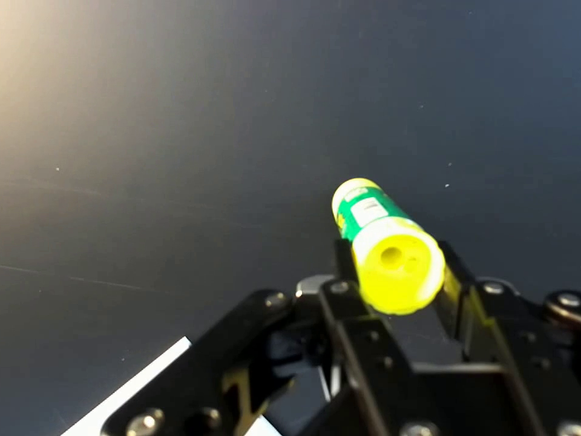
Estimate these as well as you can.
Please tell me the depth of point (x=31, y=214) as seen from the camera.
Estimated at 28.5 cm.

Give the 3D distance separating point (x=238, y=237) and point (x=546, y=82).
Approximately 21.1 cm.

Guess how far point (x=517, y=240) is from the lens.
It's about 28.4 cm away.

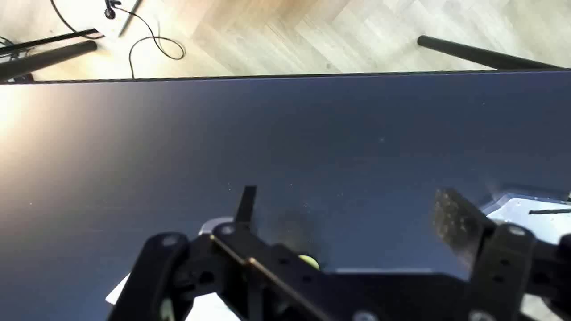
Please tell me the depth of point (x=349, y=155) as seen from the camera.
Estimated at 62.8 cm.

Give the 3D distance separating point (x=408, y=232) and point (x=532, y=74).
Approximately 38.2 cm.

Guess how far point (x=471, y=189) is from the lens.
It's about 68.6 cm away.

